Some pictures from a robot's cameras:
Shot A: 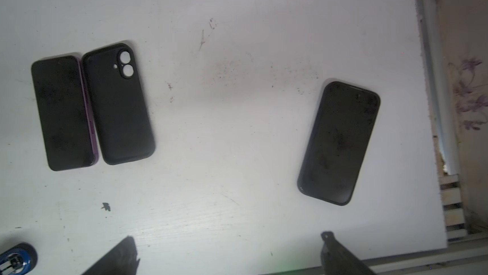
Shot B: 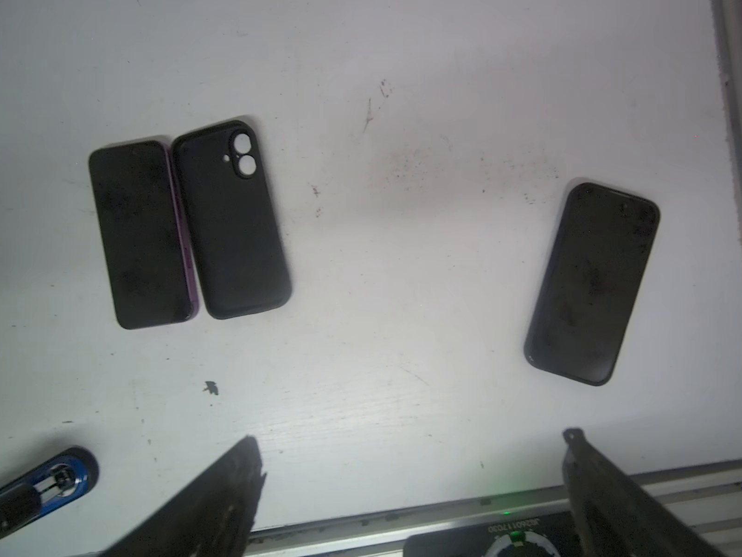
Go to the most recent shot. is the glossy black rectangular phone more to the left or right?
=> left
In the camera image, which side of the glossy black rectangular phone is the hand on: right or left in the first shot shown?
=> right
